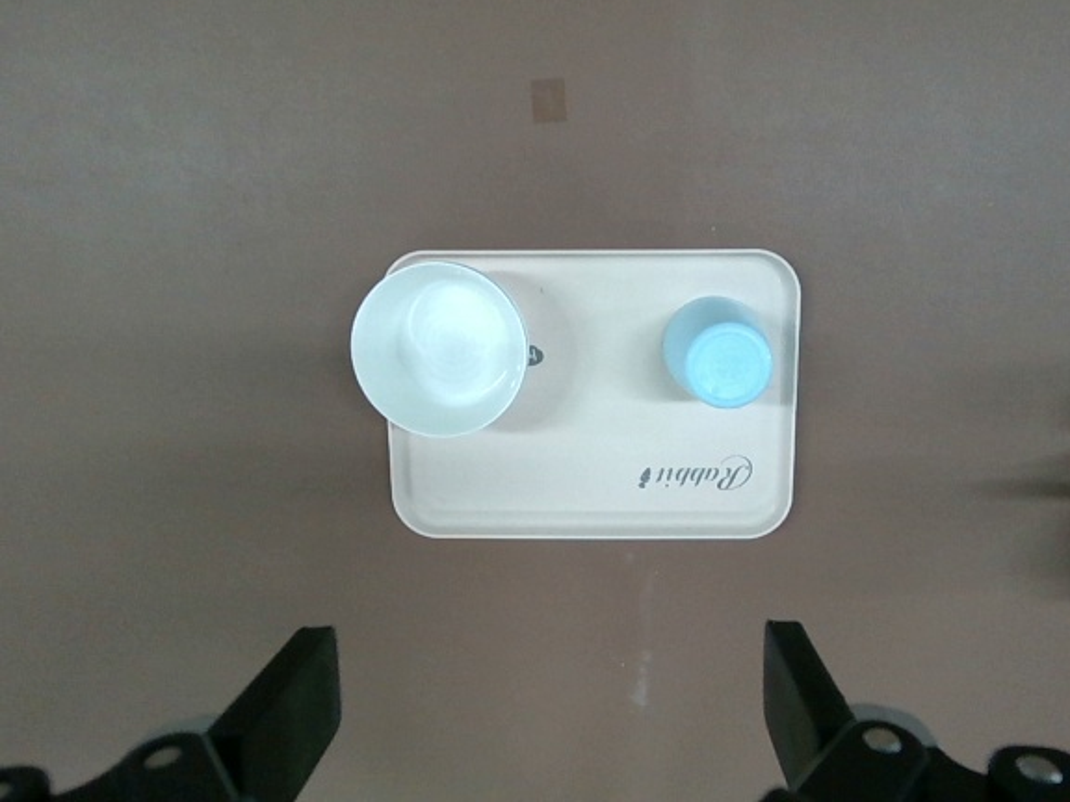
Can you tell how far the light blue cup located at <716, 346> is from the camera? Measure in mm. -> 452 mm
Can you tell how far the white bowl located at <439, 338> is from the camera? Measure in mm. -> 524 mm
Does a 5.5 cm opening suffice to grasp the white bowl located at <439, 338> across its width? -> no
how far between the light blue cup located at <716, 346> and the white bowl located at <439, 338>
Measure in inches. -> 8.0 in
